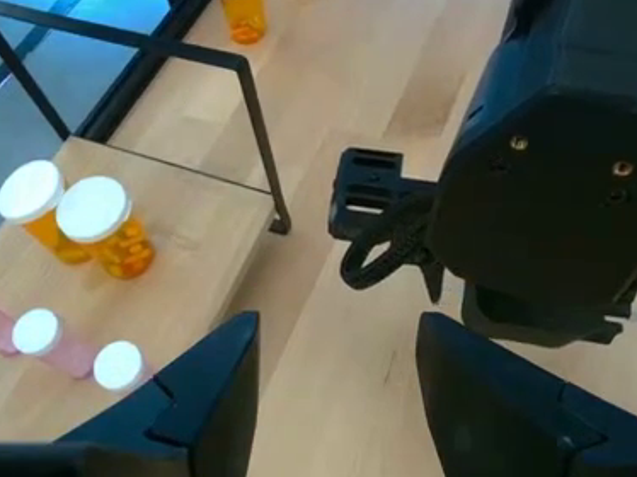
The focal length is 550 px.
The physical width of the white cap seen at (97, 205) comes out to 46 millimetres.
